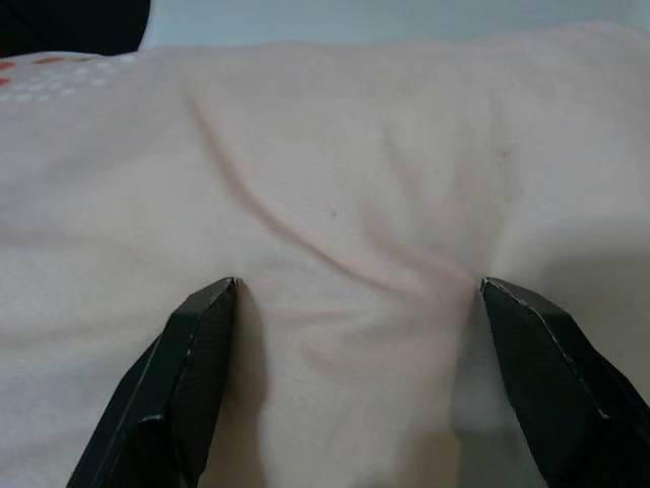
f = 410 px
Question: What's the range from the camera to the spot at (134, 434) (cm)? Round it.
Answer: 7 cm.

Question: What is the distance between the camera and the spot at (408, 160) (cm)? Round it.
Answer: It's about 12 cm away.

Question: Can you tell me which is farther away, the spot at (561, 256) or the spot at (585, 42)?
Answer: I'd go with the spot at (585, 42).

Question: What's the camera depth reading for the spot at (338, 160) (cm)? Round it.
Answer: Its depth is about 12 cm.

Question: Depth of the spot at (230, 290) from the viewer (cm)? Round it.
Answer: 10 cm from the camera.

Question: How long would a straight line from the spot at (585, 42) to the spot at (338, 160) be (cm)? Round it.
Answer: It's about 10 cm.

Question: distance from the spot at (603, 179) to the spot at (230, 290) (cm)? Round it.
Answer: Around 11 cm, point to point.

